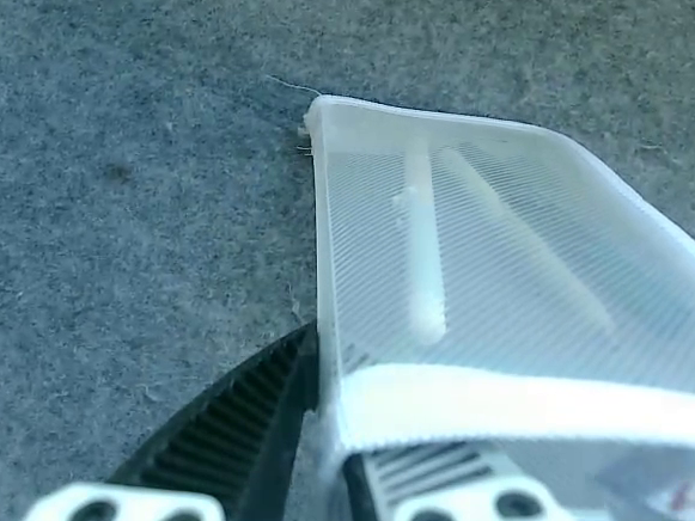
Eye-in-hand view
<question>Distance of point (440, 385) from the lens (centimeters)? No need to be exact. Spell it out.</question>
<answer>Eleven centimetres.</answer>
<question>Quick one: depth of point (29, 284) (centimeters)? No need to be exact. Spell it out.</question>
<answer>Twenty-seven centimetres.</answer>
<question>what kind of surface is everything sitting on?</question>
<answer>it's a grey, fuzzy surface that looks like carpet or felt.</answer>
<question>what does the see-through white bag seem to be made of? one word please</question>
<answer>mesh</answer>
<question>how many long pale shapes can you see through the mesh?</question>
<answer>two</answer>
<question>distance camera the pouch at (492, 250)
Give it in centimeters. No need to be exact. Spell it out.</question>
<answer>Twenty-two centimetres.</answer>
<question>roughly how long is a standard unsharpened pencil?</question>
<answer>a standard new pencil is about 19 cm long, or roughly 7.5 inches.</answer>
